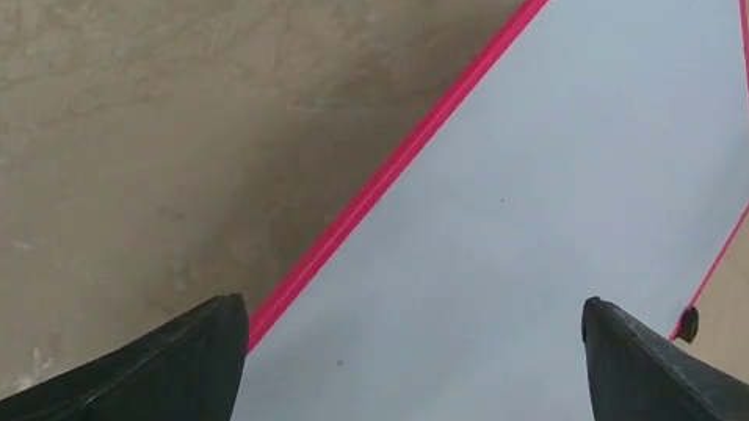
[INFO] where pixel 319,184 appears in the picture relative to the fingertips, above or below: above
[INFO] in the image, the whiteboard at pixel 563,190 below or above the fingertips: above
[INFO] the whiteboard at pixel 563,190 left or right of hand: right
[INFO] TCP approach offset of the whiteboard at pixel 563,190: 12.8 cm
